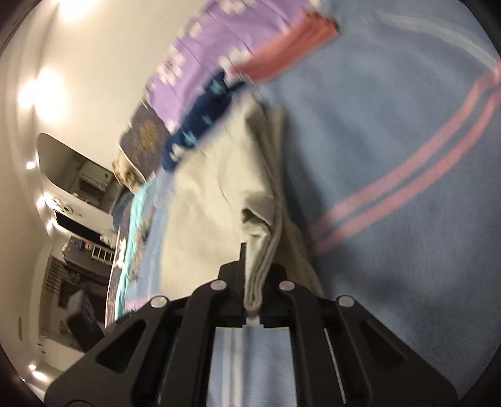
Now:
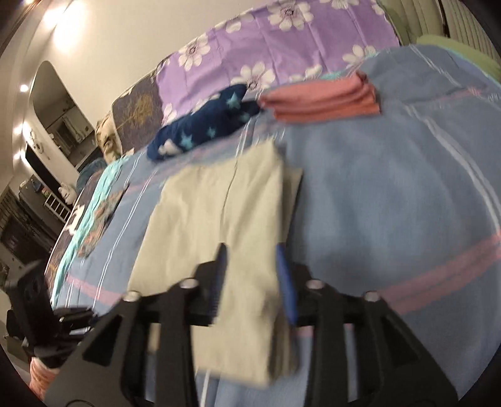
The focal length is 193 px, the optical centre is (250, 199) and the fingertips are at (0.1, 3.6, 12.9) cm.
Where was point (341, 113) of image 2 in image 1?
[305, 51]
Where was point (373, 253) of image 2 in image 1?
[364, 133]
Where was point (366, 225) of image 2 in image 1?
[350, 117]
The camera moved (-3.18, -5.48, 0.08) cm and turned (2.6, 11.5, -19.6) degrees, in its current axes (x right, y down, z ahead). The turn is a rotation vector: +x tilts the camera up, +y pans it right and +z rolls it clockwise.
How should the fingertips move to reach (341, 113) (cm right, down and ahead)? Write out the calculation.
Same point in image 1: (305, 51)
Lens distortion: too large to triangulate
Estimated depth ≈ 25.9 cm
Right of the camera ≈ 14.3 cm
Down from the camera ≈ -13.6 cm
Offset = (right, down, depth) − fingertips = (14.3, -13.6, 25.9) − (0.1, 3.6, 12.9) = (14.2, -17.2, 13.0) cm
Between the fingers? no
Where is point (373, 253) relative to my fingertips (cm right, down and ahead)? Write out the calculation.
Same point in image 1: (364, 133)
Lens distortion: too large to triangulate
Estimated depth ≈ 12.6 cm
Right of the camera ≈ 9.7 cm
Down from the camera ≈ 4.3 cm
Offset = (right, down, depth) − fingertips = (9.7, 4.3, 12.6) − (0.1, 3.6, 12.9) = (9.6, 0.7, -0.3) cm
Between the fingers? no
